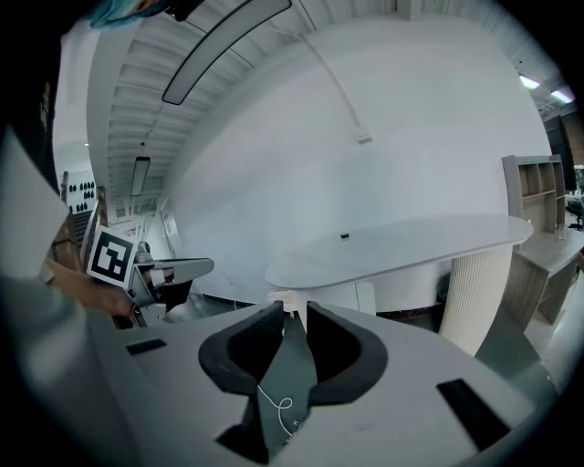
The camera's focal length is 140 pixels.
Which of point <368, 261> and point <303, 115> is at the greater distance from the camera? point <303, 115>
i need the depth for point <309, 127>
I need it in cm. ~83.2 centimeters
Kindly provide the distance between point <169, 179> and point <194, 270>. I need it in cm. ~316.5 centimeters
